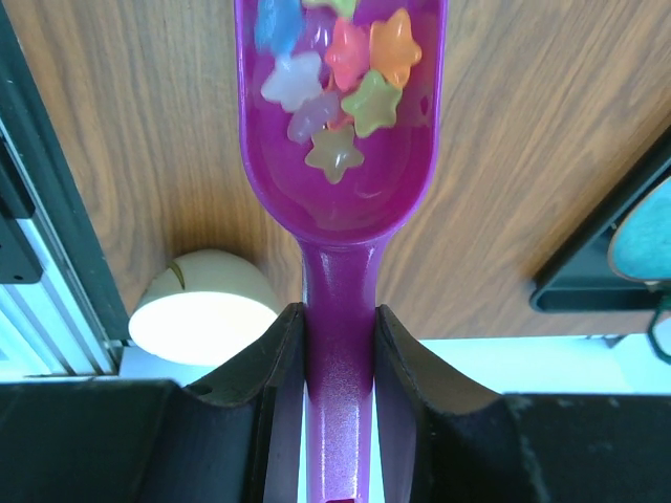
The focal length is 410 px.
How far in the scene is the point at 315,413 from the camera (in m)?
0.130

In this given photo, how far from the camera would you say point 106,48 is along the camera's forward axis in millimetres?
212

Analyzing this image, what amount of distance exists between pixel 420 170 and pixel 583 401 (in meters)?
0.094

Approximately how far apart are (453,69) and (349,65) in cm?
16.2

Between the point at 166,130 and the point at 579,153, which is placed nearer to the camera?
the point at 166,130

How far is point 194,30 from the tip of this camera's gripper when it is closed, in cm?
16.7

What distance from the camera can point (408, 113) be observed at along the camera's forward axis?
0.387 feet

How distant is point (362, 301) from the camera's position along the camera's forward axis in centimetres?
12.4

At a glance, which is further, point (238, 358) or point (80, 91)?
point (80, 91)

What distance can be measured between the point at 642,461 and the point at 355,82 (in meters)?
0.105

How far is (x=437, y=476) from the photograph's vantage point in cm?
5.4

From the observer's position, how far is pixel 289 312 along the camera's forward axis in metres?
0.129

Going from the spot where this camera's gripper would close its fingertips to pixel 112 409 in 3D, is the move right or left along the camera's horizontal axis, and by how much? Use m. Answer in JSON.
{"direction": "left", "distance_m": 0.017}

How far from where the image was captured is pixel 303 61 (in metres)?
0.110

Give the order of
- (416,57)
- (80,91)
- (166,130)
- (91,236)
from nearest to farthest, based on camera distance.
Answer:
(416,57), (80,91), (166,130), (91,236)

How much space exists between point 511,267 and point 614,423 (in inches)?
16.60

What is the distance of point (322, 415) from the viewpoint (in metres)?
0.130

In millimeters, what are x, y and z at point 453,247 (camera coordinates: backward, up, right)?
(-386, 10, 102)

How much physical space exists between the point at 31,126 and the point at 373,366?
0.269 metres

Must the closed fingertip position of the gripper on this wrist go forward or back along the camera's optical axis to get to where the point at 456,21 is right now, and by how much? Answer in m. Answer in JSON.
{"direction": "forward", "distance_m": 0.074}

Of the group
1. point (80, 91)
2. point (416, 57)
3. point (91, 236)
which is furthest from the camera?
point (91, 236)

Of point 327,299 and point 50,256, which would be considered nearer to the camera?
point 327,299

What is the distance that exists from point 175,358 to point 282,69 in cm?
30.7

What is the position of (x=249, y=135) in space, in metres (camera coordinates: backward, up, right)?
(-0.115, 0.034, -0.026)

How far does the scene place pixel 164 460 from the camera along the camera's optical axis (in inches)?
1.46

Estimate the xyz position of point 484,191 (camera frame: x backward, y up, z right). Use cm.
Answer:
(-33.2, 5.4, 11.4)

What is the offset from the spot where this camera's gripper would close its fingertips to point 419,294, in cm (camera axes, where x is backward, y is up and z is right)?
(-29.6, -2.2, 8.3)
